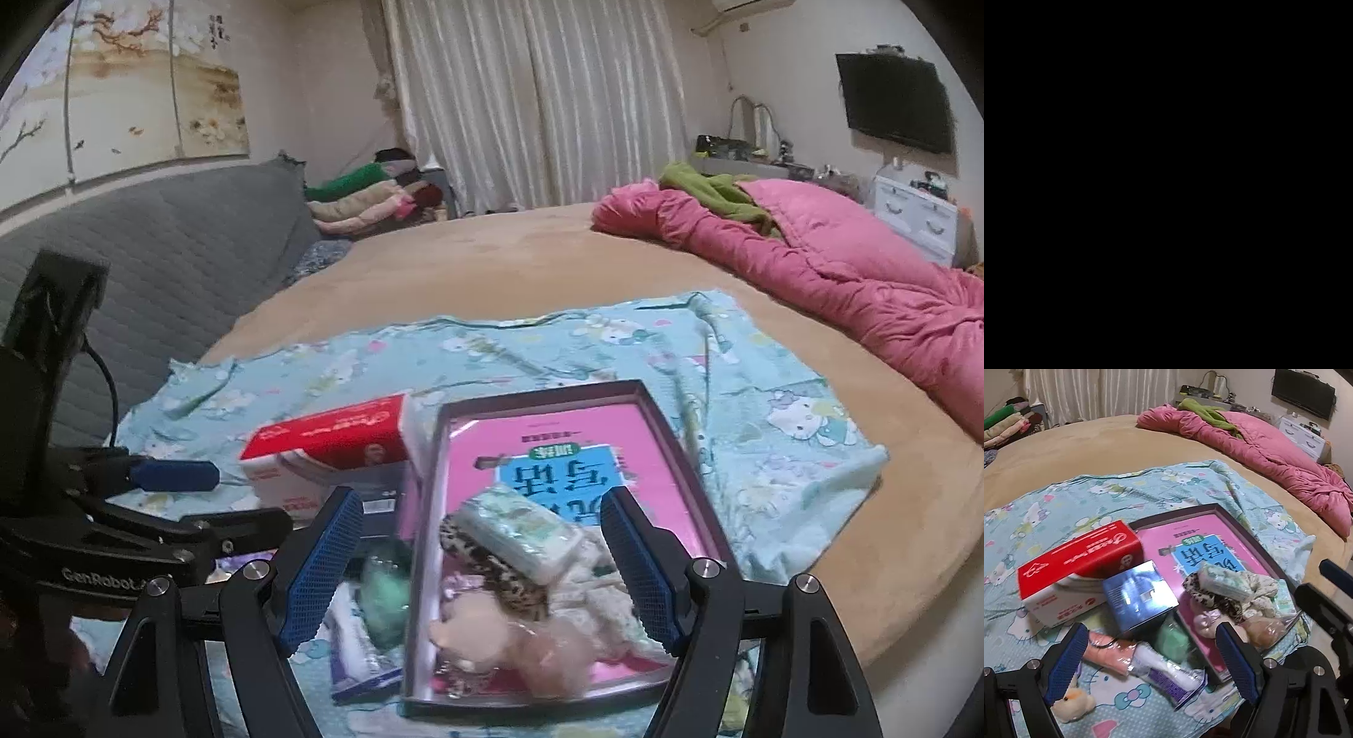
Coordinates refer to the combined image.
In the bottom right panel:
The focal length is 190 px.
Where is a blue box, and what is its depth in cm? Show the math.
Location: (1138, 595)
Edges: (1110, 610), (1168, 585)
Size in the image = √((1168 − 1110)² + (610 − 585)²) = 63 px
True size ≈ 7.5 cm
Distance = focal length × true size ÷ size in the image = 190 × 7.5 ÷ 63 = 22.6 cm
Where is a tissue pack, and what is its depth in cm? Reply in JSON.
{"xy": [1226, 582], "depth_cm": 22.9}
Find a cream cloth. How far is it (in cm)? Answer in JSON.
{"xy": [1263, 589], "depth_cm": 26.0}
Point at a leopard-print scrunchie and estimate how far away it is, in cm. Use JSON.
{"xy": [1216, 601], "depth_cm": 24.4}
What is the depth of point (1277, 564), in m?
0.305
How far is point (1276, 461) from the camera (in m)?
0.554
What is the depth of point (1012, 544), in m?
0.341
